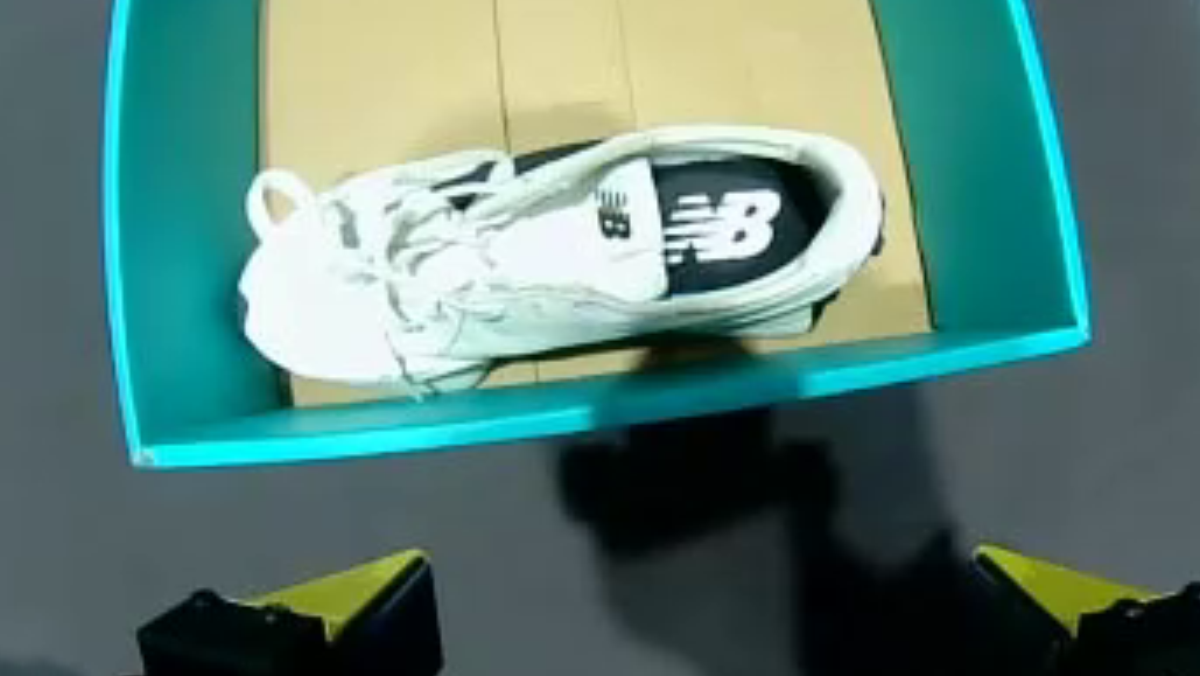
**Could you tell me the width of the white sneaker? Report lengths in inches.**
2.9 inches

**Next, the distance between the white sneaker at column 432, row 271 and the tongue at column 596, row 243. Report lengths in inches.**
2.7 inches

**I'd like the distance from the camera to the tongue. Report lengths in inches.**
10.7 inches

